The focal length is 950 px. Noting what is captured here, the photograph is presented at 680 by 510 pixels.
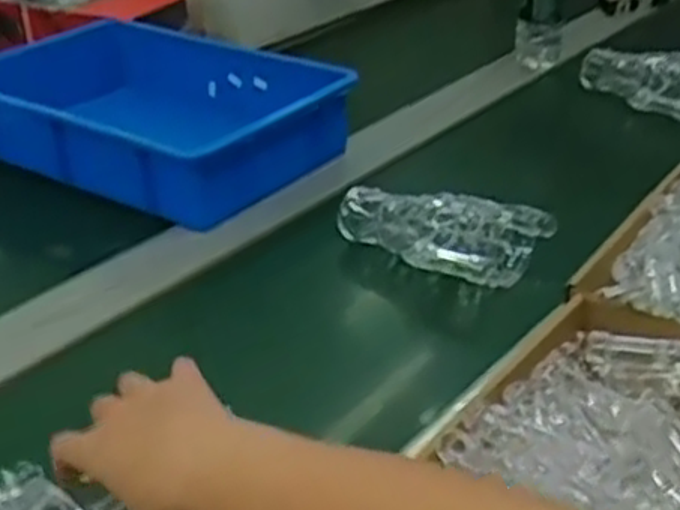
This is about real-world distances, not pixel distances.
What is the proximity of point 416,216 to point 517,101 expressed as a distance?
1.663 ft

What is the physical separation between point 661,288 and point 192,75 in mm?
672

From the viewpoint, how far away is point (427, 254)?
0.846 meters

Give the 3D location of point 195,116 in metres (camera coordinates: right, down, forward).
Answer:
(-0.177, -0.171, 1.201)

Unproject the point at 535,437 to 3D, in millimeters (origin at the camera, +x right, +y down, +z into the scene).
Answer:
(119, 111, 573)

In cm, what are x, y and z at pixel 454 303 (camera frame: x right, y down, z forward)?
(10.4, 4.4, 86.2)

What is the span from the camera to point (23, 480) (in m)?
0.597

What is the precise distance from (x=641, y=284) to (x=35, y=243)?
728 millimetres

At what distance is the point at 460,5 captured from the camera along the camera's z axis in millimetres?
1892

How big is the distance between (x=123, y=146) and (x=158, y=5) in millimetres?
506

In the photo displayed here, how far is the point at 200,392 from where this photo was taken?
0.531m

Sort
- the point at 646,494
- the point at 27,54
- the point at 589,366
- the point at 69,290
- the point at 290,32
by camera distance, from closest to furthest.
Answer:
the point at 646,494
the point at 589,366
the point at 69,290
the point at 27,54
the point at 290,32

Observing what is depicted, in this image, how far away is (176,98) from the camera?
3.917 feet

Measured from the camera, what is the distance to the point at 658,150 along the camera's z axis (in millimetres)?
1148

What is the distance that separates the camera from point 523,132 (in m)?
1.265

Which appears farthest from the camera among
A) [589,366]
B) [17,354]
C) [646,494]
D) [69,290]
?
[69,290]

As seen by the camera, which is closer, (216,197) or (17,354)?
(17,354)

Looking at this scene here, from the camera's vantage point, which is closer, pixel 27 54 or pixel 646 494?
pixel 646 494

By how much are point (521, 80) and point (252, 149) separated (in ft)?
1.710

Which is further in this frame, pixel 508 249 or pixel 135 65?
pixel 135 65

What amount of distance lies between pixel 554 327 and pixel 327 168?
0.444m

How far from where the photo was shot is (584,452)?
0.565 metres

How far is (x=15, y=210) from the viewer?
1159 millimetres
